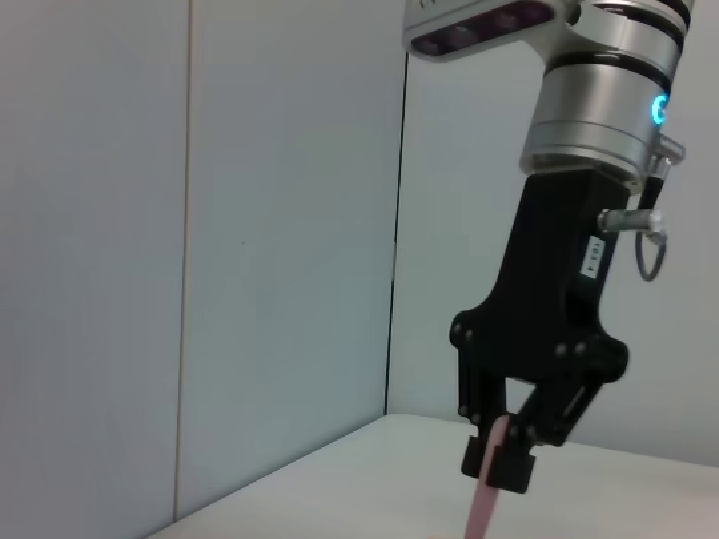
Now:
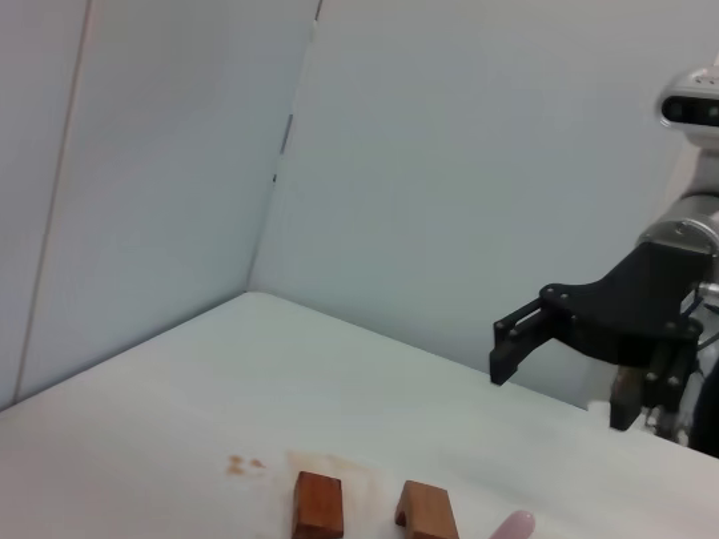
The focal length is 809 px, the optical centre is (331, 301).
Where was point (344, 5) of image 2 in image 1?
[422, 141]
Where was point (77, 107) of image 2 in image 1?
[190, 253]
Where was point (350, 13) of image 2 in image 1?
[429, 146]
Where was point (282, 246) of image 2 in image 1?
[411, 367]
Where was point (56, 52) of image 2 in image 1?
[165, 210]
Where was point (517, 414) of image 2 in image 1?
[678, 485]
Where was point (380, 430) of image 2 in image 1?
[524, 512]
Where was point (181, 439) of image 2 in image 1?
[324, 537]
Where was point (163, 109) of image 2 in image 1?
[267, 250]
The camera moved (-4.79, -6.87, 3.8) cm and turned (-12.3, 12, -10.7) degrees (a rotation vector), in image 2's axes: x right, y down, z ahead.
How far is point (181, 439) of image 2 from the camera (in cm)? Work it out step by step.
In image 1: (324, 537)
Lens distortion: small
With the camera's turn undone = (324, 537) rotated by (12.3, -12, 10.7) degrees = (128, 340)
Disparity in y = 340 - 439 = -99 px
Pixels from centre = 340 - 301 = 39 px
Depth = (focal length * move down - pixels from centre * move ahead) / disparity = (809 * (-6.87) - 39 * 3.8) / (-99) = (-5557.83 - 148.2) / (-99) = -5706.03 / (-99) = 57.6 cm
